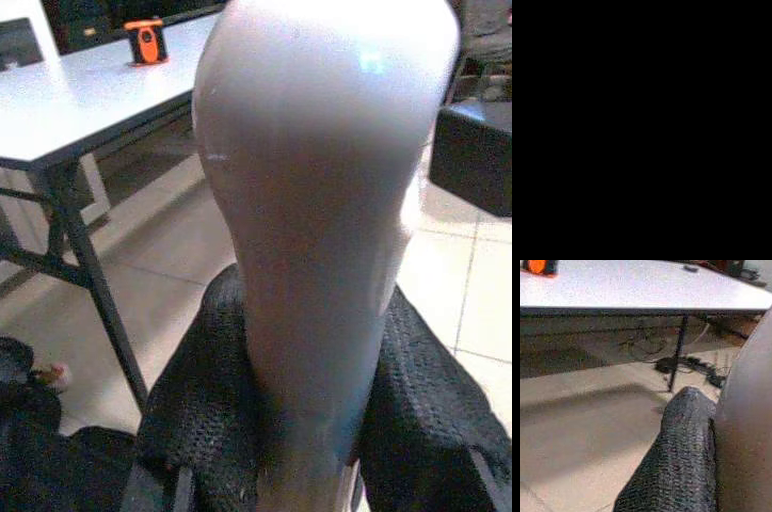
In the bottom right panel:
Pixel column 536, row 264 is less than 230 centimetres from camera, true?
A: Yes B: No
A: Yes
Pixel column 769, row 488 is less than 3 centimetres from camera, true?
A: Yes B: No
B: No
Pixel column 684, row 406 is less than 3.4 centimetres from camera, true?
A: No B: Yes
A: No
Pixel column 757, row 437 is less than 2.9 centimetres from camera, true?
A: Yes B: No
B: No
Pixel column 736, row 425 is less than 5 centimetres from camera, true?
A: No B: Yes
A: No
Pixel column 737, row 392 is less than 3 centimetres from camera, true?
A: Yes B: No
B: No
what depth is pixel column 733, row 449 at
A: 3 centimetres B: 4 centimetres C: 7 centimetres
C: 7 centimetres
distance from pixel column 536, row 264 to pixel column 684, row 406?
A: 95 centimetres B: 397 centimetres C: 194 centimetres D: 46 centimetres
A: 95 centimetres
